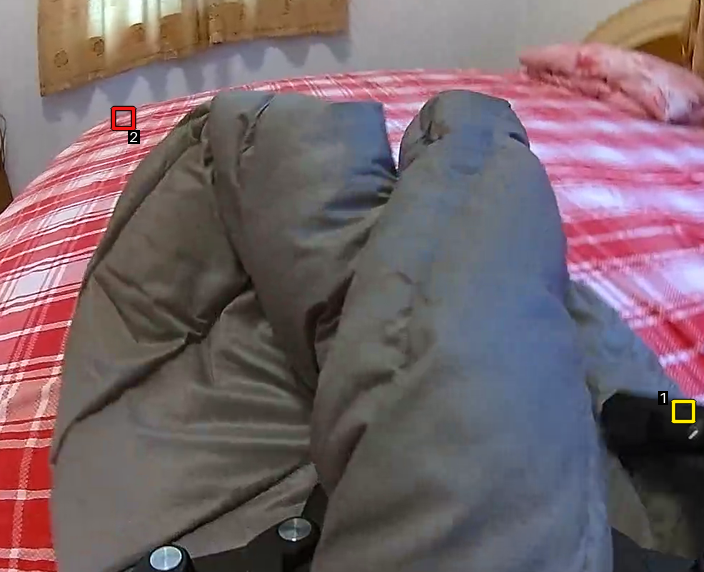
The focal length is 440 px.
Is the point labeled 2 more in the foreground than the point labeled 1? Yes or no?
no
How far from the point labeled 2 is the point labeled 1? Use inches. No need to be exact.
51 in
